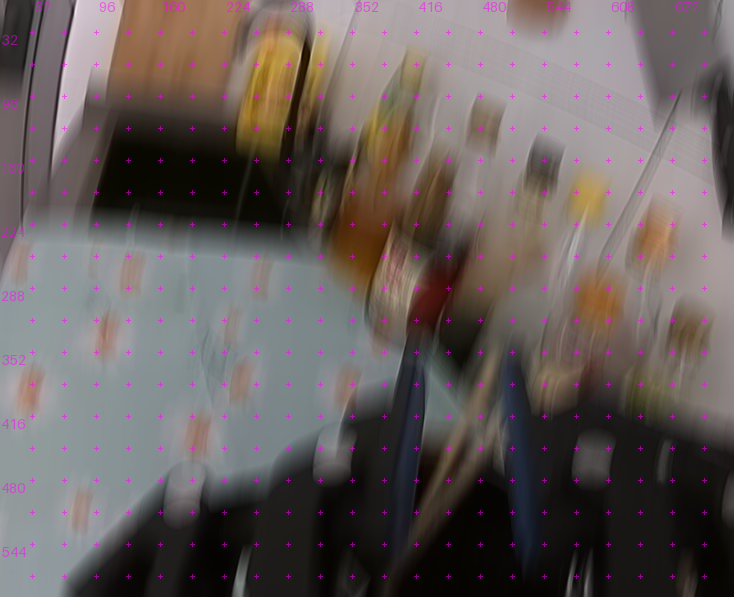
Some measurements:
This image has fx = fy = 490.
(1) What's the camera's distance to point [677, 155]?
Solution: About 34.3 cm.
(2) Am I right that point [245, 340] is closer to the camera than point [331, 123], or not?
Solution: Yes.
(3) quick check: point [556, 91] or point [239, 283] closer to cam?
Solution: Point [556, 91] is closer.
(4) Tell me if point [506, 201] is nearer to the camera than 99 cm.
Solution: Yes.
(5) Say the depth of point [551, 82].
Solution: Approximately 46.9 cm.
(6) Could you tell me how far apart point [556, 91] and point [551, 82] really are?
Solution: Approximately 1.4 cm.
